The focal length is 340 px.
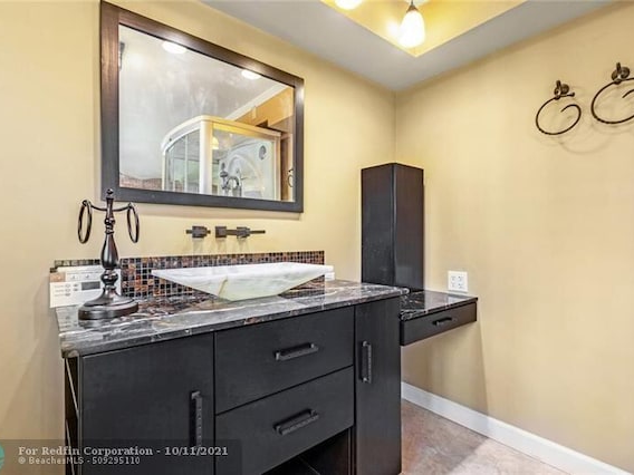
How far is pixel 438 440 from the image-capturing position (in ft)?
6.27

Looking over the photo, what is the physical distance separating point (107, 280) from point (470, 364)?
6.50 feet

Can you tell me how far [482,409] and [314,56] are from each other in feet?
7.62

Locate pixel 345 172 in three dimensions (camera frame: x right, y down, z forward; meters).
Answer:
(0.19, -0.42, 2.19)

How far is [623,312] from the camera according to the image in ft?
4.89

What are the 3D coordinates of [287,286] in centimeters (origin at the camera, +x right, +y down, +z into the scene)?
(-11, 19, 133)

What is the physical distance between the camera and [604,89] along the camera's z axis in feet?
5.05

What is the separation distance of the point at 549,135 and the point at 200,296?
6.16 ft

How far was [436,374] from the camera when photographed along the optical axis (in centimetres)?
222

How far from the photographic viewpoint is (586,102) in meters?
1.60

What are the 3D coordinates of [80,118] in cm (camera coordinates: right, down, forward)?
(-89, -45, 130)

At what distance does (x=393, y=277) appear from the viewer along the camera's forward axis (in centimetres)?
209

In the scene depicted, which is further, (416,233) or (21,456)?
(416,233)

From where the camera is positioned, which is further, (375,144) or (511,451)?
(375,144)

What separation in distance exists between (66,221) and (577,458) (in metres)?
2.49

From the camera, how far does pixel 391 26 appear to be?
1854 mm

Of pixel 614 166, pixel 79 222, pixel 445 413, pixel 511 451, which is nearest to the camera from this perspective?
pixel 79 222

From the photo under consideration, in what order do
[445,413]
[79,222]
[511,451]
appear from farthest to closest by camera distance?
[445,413]
[511,451]
[79,222]

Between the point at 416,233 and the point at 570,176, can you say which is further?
the point at 416,233

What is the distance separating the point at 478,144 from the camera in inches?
79.5

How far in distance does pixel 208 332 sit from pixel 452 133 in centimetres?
192

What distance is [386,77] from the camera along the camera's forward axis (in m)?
2.25

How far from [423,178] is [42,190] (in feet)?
6.68
